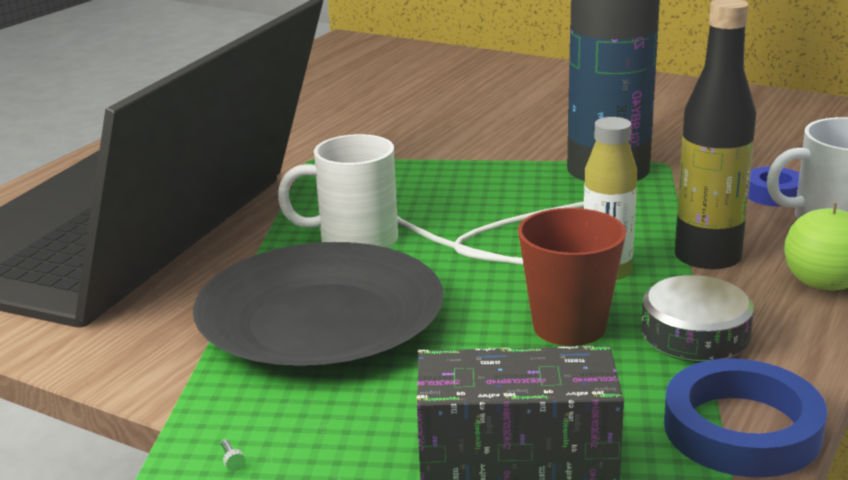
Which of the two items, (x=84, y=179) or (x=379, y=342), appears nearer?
(x=379, y=342)

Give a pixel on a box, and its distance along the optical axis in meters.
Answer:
[519,414], 0.718 meters

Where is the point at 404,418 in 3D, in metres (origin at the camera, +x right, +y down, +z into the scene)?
(-0.014, 0.129, 0.827)

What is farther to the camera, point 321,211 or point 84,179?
point 84,179

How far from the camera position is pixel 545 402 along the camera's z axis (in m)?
0.713

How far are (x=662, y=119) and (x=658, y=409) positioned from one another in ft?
1.968

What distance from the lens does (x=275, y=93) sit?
111.2cm

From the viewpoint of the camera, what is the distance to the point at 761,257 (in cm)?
103.2

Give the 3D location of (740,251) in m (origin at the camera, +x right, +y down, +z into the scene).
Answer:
(0.282, 0.010, 1.019)

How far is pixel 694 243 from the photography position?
1.010m

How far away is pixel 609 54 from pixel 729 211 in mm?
223

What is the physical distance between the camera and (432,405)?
715mm

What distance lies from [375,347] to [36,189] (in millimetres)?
499

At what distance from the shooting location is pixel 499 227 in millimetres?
1105

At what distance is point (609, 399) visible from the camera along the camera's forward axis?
71.3 cm

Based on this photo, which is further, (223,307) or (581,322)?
(223,307)

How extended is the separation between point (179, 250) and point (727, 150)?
505 mm

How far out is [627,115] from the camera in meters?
1.153
